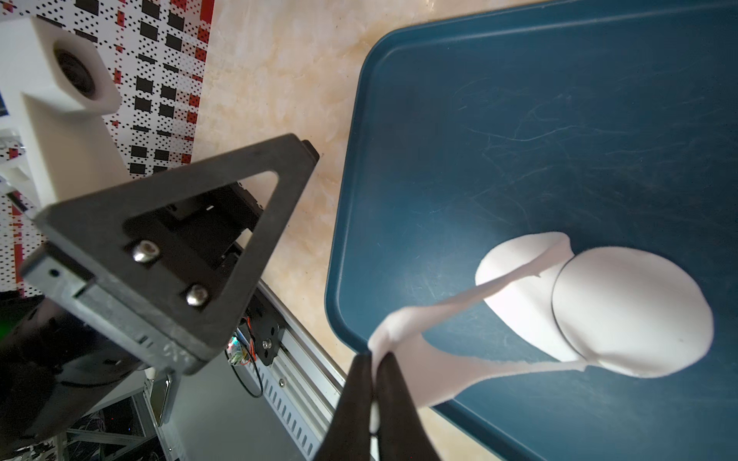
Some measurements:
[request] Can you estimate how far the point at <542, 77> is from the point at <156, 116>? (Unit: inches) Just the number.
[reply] 22.6
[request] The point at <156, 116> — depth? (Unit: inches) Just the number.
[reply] 17.8
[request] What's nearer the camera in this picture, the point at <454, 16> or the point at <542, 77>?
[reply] point at <542, 77>
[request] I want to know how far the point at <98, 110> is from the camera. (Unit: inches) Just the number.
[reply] 4.6
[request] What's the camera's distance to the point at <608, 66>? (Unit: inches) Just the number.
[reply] 5.7
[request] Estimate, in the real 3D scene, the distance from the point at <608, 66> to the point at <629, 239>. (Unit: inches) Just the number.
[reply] 3.6
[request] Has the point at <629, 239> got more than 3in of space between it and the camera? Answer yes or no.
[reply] Yes.
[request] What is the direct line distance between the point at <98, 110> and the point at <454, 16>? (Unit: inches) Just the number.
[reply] 9.0
